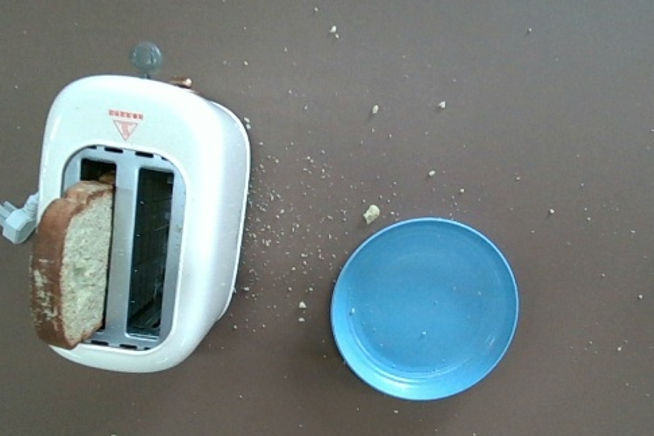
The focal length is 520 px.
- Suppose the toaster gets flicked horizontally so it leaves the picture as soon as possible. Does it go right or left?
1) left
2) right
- 1)
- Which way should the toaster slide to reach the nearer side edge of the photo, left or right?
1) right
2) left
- 2)
